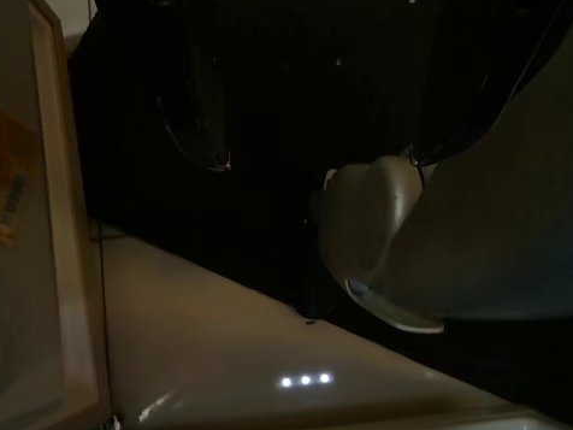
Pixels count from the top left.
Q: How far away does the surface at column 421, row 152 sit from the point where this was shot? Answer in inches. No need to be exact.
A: Around 4 in.
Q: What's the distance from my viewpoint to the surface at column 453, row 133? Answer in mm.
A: Around 95 mm.
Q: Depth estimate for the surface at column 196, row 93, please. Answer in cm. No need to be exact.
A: Around 8 cm.
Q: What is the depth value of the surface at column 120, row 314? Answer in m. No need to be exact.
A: Around 0.65 m.
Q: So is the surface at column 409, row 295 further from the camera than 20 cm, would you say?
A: Yes.
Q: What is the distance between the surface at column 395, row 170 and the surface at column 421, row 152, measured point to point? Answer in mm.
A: Around 195 mm.
